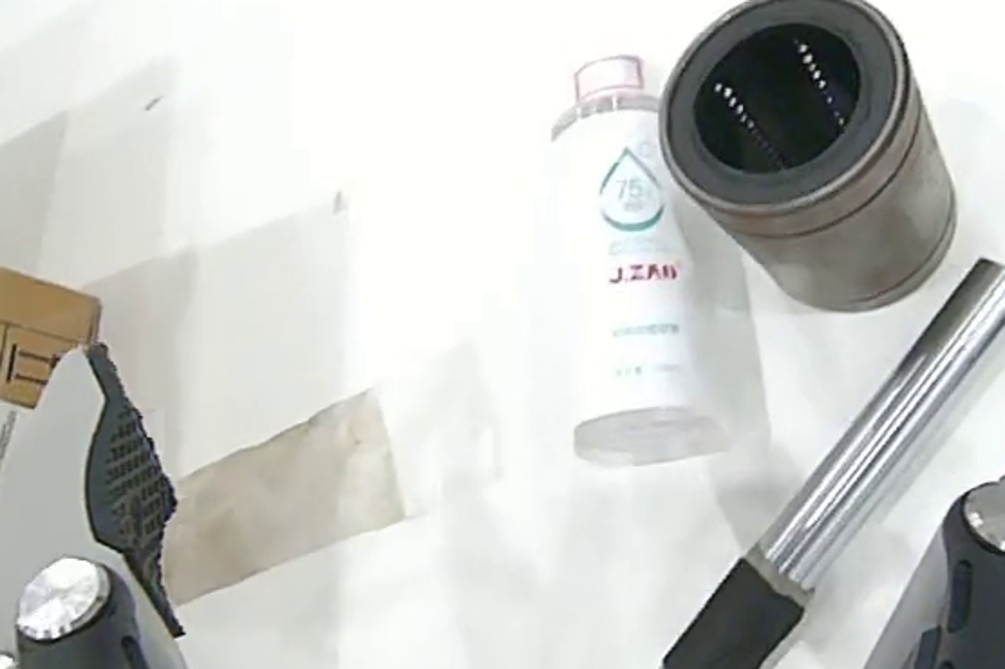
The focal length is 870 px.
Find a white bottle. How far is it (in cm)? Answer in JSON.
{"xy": [644, 409], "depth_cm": 20.6}
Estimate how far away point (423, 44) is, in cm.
34.4
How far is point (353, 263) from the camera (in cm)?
32.5
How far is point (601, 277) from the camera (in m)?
0.221
